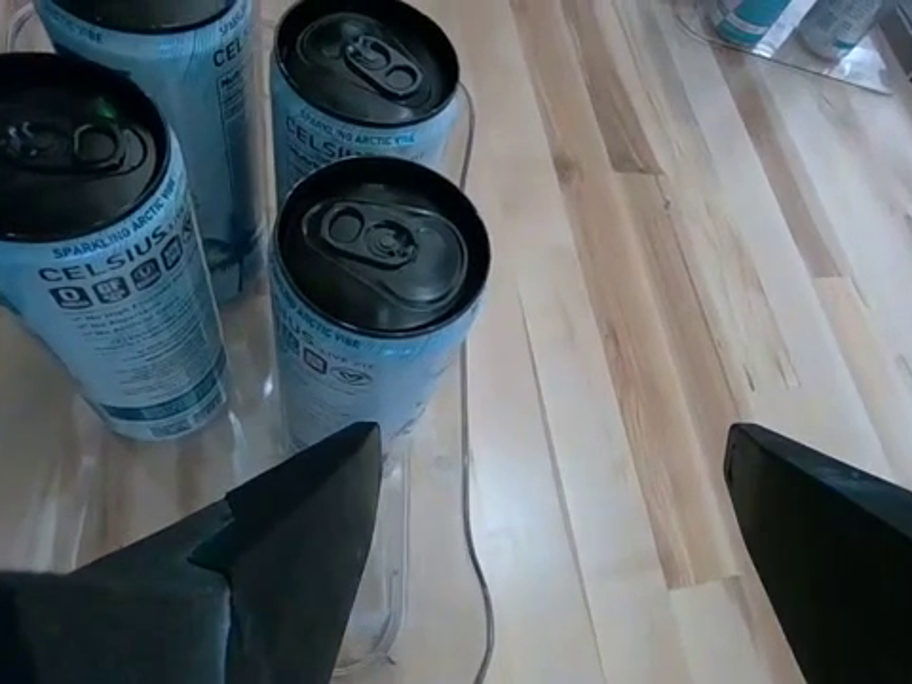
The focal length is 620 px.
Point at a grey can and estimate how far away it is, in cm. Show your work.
Position in the image: (365, 73)
Edges: (272, 101), (456, 101)
Span in pixels = 456 - 272 = 184 px
Real span: about 5.3 cm
Distance = focal length * real span / span in pixels = 620 * 5.3 / 184 = 17.9 cm
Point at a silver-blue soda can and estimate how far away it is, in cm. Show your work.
Position in the image: (379, 257)
Edges: (272, 308), (481, 292)
Span in pixels = sqrt((481 - 272)^2 + (308 - 292)^2) = 210 px
Real span: about 5.3 cm
Distance = focal length * real span / span in pixels = 620 * 5.3 / 210 = 15.6 cm
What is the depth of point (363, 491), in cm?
9.6
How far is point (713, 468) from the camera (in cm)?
34.2
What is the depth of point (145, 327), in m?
0.18
